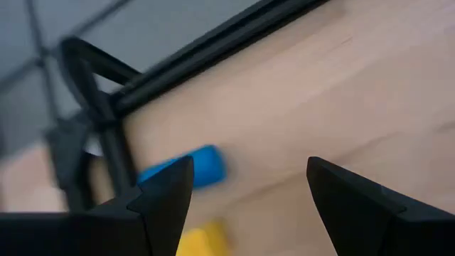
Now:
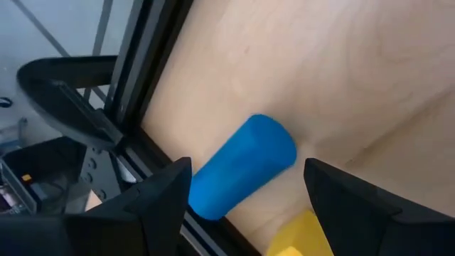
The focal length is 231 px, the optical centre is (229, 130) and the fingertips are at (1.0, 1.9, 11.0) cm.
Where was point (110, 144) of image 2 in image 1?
[100, 118]
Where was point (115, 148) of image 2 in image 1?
[100, 123]
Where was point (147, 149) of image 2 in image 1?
[122, 138]
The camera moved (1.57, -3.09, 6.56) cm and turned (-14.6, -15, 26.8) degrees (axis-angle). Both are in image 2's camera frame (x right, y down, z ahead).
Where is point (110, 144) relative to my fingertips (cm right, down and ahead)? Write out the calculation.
Match in image 1: (100, 118)
Lens distortion: small
Without the rotation = (100, 118) rotated by (14.6, 15, -26.8) degrees = (162, 105)
Parallax in x = 162 - 110 = 52 px
Pixels from centre = 162 - 229 = -67 px
Depth = (focal length * move right - pixels from centre * move ahead) / parallax = (231 * 1.57 - (-67) * 6.56) / 52 = (362.67 - (-439.52)) / 52 = 802.19 / 52 = 15.4 cm
Right of the camera = (x - centre x) * depth / focal length = (110 - 229) * 15.4 / 231 = -7.9 cm
Down from the camera = (y - centre y) * depth / focal length = (144 - 130) * 15.4 / 231 = 0.9 cm
From the fingertips = (right, down, depth) - fingertips = (-7.9, 0.9, 15.4) - (1.0, 1.9, 11.0) = (-8.9, -1.0, 4.4) cm
Is that point where the fingertips would close? no
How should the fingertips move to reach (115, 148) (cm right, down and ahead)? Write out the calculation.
Match in image 1: (100, 123)
Lens distortion: small
Without the rotation = (100, 123) rotated by (14.6, 15, -26.8) degrees = (165, 109)
Parallax in x = 165 - 115 = 50 px
Pixels from centre = 165 - 229 = -64 px
Depth = (focal length * move right - pixels from centre * move ahead) / parallax = (231 * 1.57 - (-64) * 6.56) / 50 = (362.67 - (-419.84)) / 50 = 782.51 / 50 = 15.7 cm
Right of the camera = (x - centre x) * depth / focal length = (115 - 229) * 15.7 / 231 = -7.7 cm
Down from the camera = (y - centre y) * depth / focal length = (148 - 130) * 15.7 / 231 = 1.2 cm
From the fingertips = (right, down, depth) - fingertips = (-7.7, 1.2, 15.7) - (1.0, 1.9, 11.0) = (-8.7, -0.7, 4.7) cm
Is that point where the fingertips would close? no
